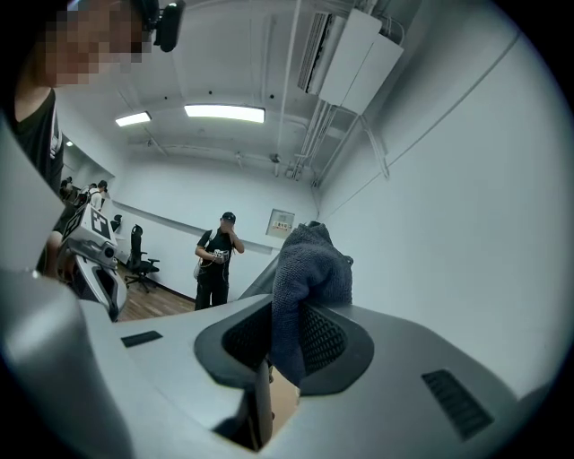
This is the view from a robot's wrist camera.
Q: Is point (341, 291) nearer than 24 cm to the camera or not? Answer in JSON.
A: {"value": true}
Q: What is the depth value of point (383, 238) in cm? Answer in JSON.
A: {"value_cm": 89.7}
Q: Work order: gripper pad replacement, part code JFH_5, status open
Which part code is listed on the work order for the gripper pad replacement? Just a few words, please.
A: Part code JFH_5
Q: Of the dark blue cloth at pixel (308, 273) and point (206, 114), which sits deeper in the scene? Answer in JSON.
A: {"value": "point (206, 114)"}
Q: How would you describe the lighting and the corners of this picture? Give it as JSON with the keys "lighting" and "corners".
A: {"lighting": "bright indoor ceiling lights", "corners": "dark"}
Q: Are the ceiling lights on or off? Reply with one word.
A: On
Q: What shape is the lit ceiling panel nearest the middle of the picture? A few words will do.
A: A long, thin rectangle
